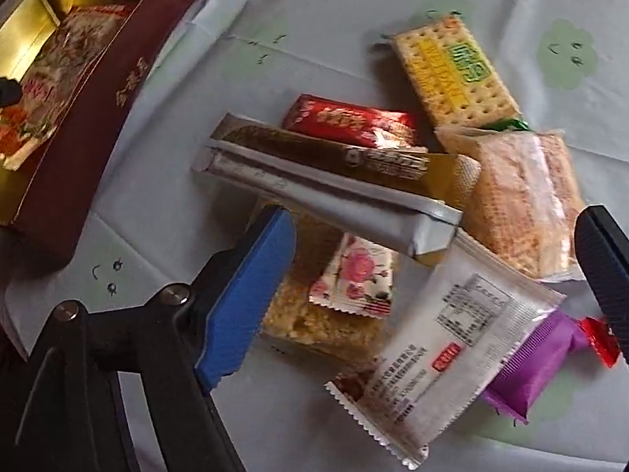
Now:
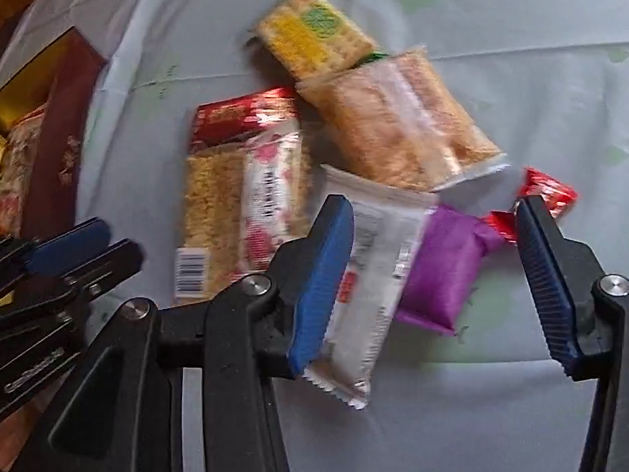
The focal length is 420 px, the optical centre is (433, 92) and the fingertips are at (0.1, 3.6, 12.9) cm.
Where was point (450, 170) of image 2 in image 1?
[560, 264]
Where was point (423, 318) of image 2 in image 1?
[501, 400]
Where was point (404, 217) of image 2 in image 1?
[527, 307]
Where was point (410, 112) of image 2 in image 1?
[545, 198]
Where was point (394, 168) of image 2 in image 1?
[516, 250]
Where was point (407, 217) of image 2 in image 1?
[529, 308]
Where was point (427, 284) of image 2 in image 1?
[523, 372]
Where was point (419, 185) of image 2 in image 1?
[531, 272]
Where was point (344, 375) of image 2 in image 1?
[413, 437]
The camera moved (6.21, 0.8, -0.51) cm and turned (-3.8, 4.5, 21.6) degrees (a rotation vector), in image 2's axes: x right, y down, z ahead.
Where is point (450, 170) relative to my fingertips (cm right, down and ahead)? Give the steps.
Match in image 1: (560, 264)
Lens distortion: too large to triangulate
Depth ≈ 19.2 cm
Right of the camera = (x - centre x) × depth / focal length = (450 - 433) × 19.2 / 420 = 0.8 cm
Down from the camera = (y - centre y) × depth / focal length = (170 - 92) × 19.2 / 420 = 3.6 cm
Offset = (right, down, depth) - fingertips = (0.8, 3.6, 19.2) - (0.1, 3.6, 12.9) = (0.7, 0.0, 6.3) cm
Between the fingers? no
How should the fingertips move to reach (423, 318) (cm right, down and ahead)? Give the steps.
Match in image 1: (501, 400)
Lens distortion: too large to triangulate
Depth ≈ 14.7 cm
Right of the camera ≈ -0.4 cm
Down from the camera ≈ 8.8 cm
Offset = (right, down, depth) - fingertips = (-0.4, 8.8, 14.7) - (0.1, 3.6, 12.9) = (-0.5, 5.2, 1.8) cm
Between the fingers? no
